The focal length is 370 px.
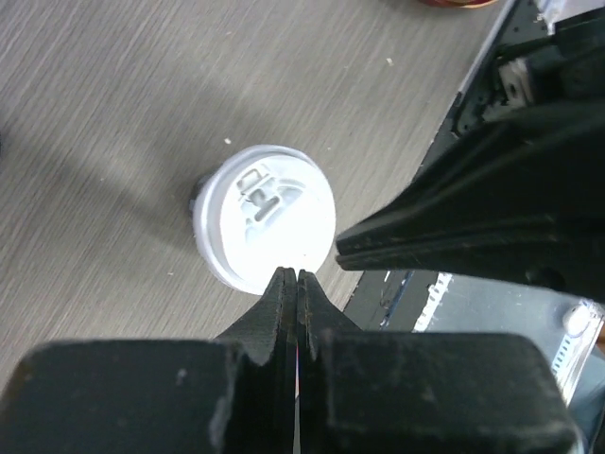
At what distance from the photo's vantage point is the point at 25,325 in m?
0.249

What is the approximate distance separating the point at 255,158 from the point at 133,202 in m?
0.118

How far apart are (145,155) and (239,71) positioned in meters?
0.100

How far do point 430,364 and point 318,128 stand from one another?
0.321 meters

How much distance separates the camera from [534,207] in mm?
97

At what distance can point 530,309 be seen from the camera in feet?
1.845

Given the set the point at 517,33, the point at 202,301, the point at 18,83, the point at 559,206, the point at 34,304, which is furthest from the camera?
the point at 517,33

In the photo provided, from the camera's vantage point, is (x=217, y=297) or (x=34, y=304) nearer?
(x=34, y=304)

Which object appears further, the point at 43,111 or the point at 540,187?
the point at 43,111

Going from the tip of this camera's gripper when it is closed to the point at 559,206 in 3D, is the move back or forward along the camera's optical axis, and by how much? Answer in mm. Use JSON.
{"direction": "back", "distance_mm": 58}

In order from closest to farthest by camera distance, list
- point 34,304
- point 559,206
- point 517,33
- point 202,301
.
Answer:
point 559,206 → point 34,304 → point 202,301 → point 517,33

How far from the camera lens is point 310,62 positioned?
323 mm

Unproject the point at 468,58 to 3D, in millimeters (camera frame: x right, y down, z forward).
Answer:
(188, -194, 419)

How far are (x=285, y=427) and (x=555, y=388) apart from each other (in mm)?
52

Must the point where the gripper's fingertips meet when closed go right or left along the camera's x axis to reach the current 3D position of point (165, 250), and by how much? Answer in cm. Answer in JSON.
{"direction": "left", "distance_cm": 10.3}

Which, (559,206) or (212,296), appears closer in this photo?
(559,206)

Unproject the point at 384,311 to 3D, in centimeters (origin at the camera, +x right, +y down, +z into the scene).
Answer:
(9.0, 9.2, 41.2)

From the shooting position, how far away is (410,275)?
0.422 meters

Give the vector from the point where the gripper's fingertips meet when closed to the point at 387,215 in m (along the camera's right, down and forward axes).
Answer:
(0.037, -0.024, 0.001)

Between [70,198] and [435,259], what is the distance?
0.240 m

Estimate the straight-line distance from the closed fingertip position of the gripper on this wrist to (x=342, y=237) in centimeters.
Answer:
2.6

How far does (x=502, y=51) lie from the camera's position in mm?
422

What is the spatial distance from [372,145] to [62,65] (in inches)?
10.32

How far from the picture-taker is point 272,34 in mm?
302

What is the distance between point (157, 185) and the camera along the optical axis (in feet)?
0.909

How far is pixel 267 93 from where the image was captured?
0.308 meters

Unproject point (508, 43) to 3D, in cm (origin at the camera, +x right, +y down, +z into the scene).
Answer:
(23.9, -21.6, 42.8)
